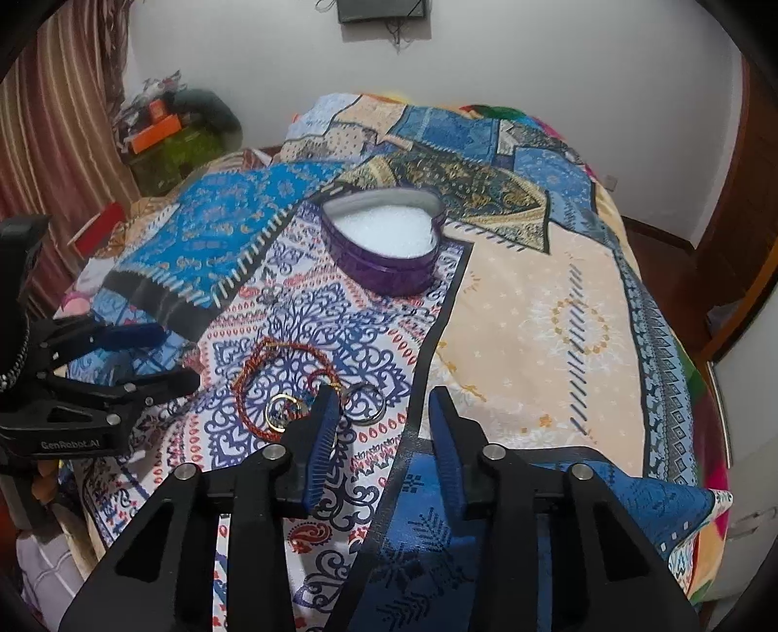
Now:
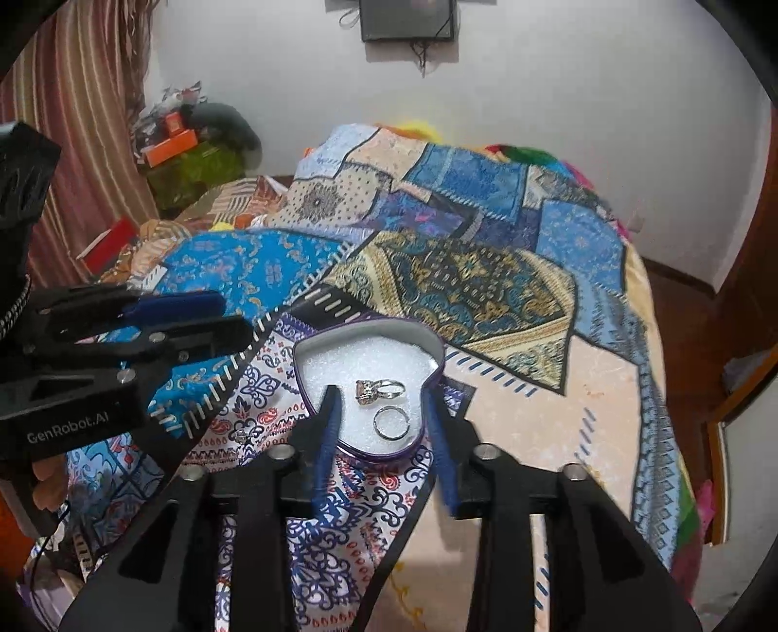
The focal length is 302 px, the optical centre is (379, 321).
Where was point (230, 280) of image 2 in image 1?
[245, 198]
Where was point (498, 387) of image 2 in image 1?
[492, 243]
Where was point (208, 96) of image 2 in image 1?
[188, 83]
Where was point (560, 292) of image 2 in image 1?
[533, 192]
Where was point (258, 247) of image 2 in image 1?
[269, 174]
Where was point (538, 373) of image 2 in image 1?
[524, 240]
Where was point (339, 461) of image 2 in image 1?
[366, 291]
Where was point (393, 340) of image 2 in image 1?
[400, 206]
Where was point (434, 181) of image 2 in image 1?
[415, 135]
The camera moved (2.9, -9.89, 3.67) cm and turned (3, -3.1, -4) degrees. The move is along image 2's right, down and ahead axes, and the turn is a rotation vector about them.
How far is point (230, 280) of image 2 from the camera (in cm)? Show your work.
In image 1: (245, 198)
Lens distortion: too large to triangulate
Depth by eye: about 30.3 cm
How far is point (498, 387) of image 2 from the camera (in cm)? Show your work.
In image 1: (492, 243)
Lens distortion: too large to triangulate
Depth by eye: about 21.1 cm
